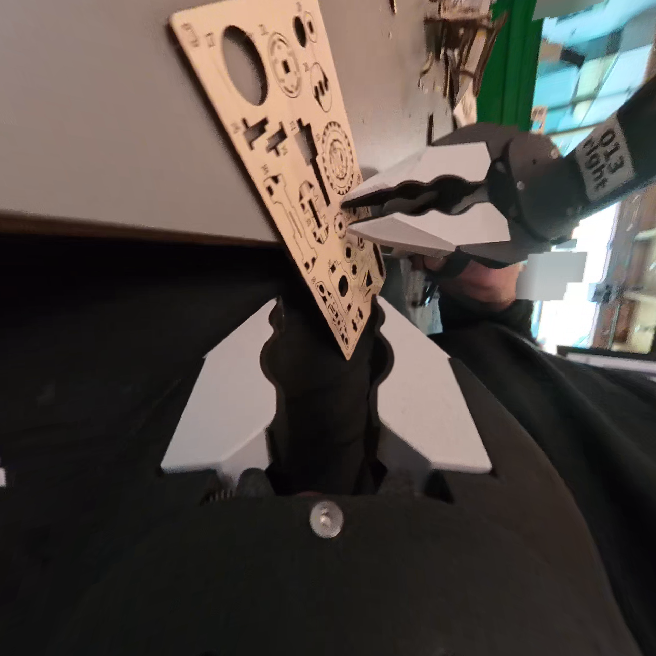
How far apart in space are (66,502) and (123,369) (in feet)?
0.132

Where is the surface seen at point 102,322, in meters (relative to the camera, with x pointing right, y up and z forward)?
(-0.073, 0.002, 0.089)

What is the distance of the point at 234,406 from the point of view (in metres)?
0.075

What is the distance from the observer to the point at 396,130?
23.0cm

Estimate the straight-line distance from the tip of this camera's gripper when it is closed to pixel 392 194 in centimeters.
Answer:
7.3

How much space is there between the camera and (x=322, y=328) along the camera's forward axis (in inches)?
6.65

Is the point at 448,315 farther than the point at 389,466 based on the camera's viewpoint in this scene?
Yes

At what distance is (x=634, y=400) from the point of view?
0.240 metres

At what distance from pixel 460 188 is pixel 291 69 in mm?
118

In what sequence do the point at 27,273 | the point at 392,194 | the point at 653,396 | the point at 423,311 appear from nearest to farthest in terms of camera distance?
the point at 27,273
the point at 392,194
the point at 653,396
the point at 423,311

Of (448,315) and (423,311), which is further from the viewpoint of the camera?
(423,311)

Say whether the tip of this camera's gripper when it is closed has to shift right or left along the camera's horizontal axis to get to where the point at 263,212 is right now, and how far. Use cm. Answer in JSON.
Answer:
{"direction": "left", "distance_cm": 2.7}

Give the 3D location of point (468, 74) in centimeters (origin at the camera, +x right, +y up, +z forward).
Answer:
(14.5, 26.0, 28.2)

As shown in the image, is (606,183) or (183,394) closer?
(183,394)

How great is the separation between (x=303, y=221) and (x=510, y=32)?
28.67 inches

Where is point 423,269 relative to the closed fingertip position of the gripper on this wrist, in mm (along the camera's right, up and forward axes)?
(87, 39, 101)

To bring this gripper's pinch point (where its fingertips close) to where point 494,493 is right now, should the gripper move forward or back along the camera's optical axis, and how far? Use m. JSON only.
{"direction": "back", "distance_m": 0.095}

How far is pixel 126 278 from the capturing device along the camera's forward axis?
93 millimetres

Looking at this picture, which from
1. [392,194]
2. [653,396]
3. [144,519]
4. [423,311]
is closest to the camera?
[144,519]

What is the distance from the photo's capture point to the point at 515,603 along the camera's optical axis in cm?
4.0

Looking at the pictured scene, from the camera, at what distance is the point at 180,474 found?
6.0 cm

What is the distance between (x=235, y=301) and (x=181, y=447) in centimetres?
7.3

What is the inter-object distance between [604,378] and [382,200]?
0.292m

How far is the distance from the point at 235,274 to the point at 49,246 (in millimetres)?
60

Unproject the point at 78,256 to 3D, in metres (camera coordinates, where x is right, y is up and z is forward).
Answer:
(-0.075, 0.021, 0.083)

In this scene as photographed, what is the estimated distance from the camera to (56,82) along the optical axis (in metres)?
0.061

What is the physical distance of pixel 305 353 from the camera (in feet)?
0.509
